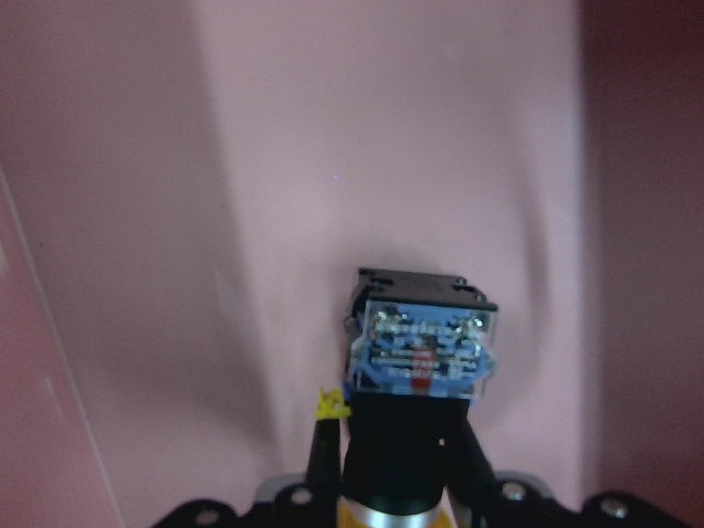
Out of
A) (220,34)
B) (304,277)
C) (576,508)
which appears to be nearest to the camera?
(220,34)

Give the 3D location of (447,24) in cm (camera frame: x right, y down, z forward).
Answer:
(2.4, -6.1, 13.1)

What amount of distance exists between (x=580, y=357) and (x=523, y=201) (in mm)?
56

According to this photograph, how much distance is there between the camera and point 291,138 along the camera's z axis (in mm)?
137

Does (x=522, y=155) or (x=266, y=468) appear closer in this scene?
(x=522, y=155)

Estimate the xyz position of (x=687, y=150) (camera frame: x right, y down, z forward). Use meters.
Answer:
(0.095, -0.032, 0.145)

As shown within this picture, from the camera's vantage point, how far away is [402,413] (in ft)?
0.44

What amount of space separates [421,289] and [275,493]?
0.06 metres

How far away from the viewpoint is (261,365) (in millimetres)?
155

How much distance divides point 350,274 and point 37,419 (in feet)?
0.30

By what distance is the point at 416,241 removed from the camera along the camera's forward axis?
0.15m

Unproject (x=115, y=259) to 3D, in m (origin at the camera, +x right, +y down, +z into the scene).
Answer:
(-0.065, -0.001, 0.141)

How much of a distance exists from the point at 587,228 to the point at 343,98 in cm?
8.0

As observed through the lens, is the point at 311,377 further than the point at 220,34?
Yes

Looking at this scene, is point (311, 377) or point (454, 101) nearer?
point (454, 101)

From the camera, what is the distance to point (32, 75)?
126 mm

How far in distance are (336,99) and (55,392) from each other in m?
0.11

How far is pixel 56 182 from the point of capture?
134mm

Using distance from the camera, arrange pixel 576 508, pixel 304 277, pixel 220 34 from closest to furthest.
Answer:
pixel 220 34
pixel 304 277
pixel 576 508

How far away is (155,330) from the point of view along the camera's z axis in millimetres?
148

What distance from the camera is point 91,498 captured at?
0.498 feet

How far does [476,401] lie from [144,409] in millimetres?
104

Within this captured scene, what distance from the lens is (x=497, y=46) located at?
0.438 ft
